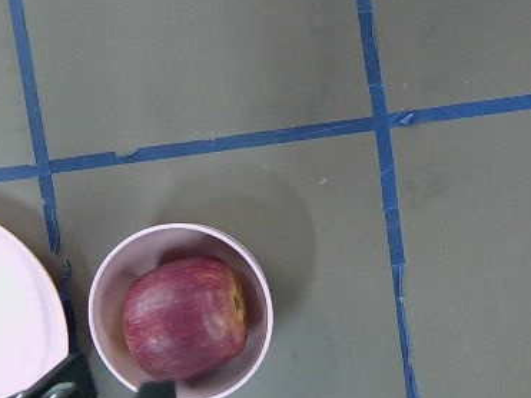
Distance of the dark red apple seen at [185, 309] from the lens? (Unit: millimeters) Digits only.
404
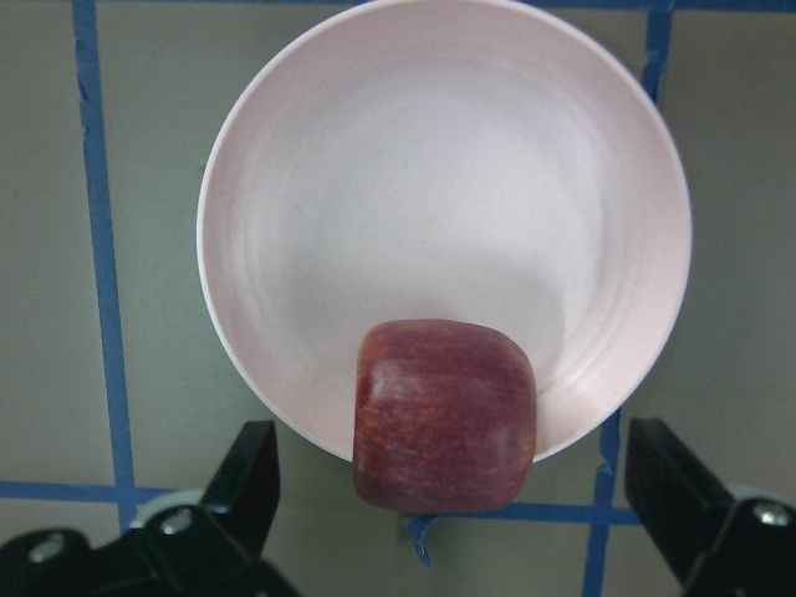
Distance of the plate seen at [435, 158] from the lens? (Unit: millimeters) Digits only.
244
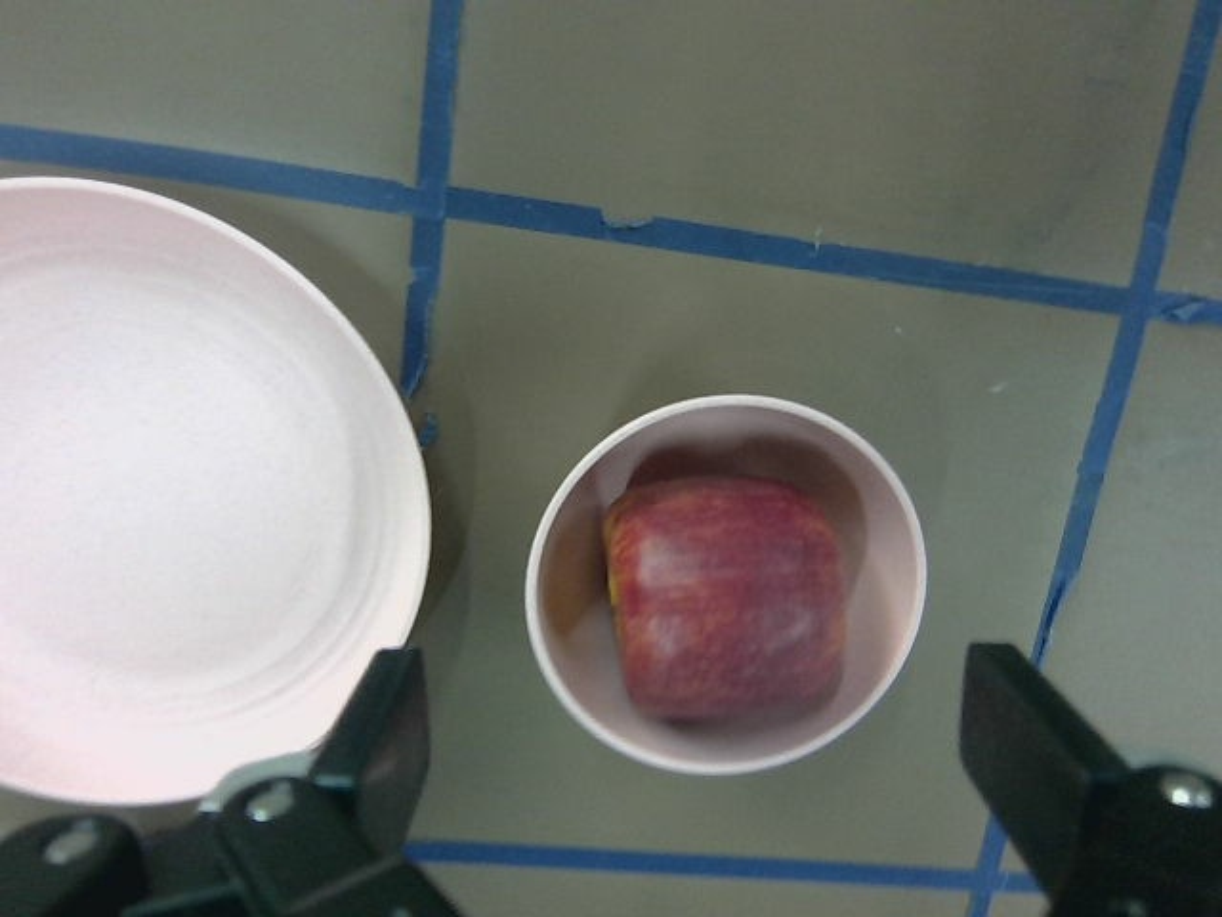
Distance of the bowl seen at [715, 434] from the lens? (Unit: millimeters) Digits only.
281
